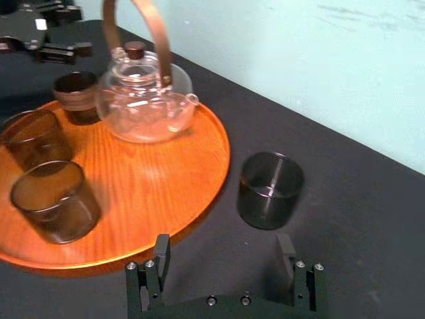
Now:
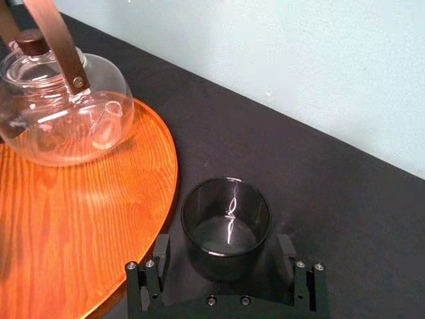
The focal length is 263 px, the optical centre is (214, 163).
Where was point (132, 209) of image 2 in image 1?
[194, 176]
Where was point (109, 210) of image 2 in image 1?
[177, 176]
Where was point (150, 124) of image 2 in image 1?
[204, 118]
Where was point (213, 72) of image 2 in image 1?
[254, 82]
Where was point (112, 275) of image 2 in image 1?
[183, 217]
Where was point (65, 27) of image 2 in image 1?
[168, 41]
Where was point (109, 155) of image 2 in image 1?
[173, 138]
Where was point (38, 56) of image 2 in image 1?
[135, 60]
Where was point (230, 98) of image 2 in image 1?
[267, 104]
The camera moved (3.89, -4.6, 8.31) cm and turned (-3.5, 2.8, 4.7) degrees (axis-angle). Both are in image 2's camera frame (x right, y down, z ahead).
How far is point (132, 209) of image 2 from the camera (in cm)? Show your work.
Match in image 1: (194, 176)
Lens distortion: small
Corrected for the turn = (194, 176) rotated by (3.5, -2.8, -4.7) degrees = (182, 162)
Disparity in x = 182 - 132 = 50 px
Pixels from centre = 182 - 214 = -32 px
Depth = (focal length * move right - pixels from centre * move ahead) / disparity = (263 * 3.89 - (-32) * 8.31) / 50 = (1023.07 - (-265.92)) / 50 = 1288.99 / 50 = 25.8 cm
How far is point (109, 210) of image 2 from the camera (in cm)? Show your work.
Match in image 1: (177, 176)
Lens distortion: small
Corrected for the turn = (177, 176) rotated by (3.5, -2.8, -4.7) degrees = (164, 164)
Disparity in x = 164 - 109 = 55 px
Pixels from centre = 164 - 214 = -50 px
Depth = (focal length * move right - pixels from centre * move ahead) / disparity = (263 * 3.89 - (-50) * 8.31) / 55 = (1023.07 - (-415.5)) / 55 = 1438.57 / 55 = 26.2 cm
